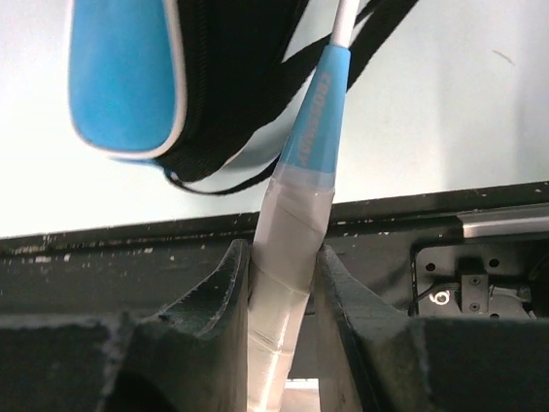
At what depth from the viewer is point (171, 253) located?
302 millimetres

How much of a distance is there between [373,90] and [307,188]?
143mm

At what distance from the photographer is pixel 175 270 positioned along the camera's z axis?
0.30 meters

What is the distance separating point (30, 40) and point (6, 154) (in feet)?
0.31

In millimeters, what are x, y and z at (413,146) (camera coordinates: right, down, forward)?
(92, -40, 248)

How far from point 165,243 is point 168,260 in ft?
0.05

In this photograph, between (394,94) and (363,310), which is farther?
(394,94)

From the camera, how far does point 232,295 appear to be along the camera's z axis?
9.4 centimetres

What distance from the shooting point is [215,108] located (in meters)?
0.24

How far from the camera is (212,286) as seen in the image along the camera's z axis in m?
0.10

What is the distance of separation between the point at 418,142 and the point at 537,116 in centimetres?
7.3

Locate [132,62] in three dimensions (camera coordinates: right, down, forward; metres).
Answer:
(-0.071, -0.072, 0.191)

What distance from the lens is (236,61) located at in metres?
0.23

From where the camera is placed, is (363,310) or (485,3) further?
(485,3)

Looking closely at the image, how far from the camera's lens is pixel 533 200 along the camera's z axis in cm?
24.8

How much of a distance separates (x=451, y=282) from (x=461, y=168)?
7.9cm

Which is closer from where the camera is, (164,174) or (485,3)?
(485,3)

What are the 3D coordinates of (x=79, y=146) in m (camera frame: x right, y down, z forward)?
(-0.152, -0.047, 0.297)

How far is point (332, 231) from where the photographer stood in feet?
0.91

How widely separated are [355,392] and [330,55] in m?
0.11

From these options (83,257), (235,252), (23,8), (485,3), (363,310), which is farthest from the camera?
(83,257)

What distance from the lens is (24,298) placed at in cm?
34.3

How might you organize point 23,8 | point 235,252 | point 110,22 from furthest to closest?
1. point 23,8
2. point 110,22
3. point 235,252
